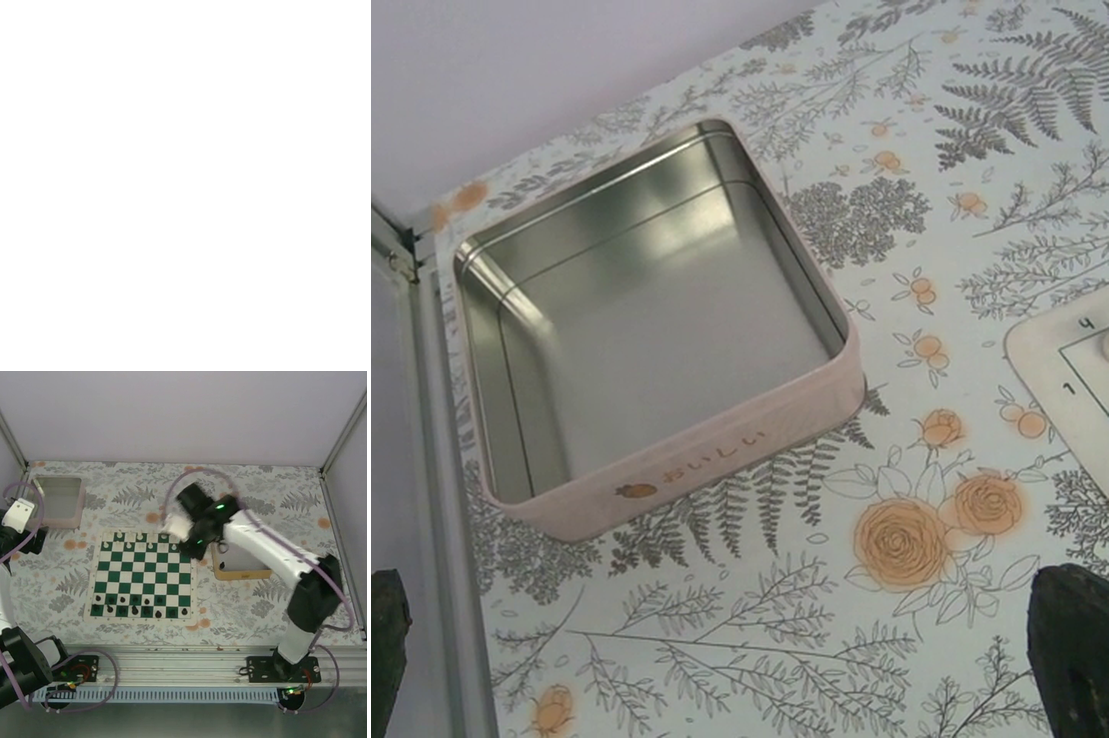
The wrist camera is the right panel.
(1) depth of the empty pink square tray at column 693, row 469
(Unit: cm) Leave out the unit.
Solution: 31.1
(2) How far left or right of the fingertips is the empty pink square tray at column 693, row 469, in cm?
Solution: 0.8 left
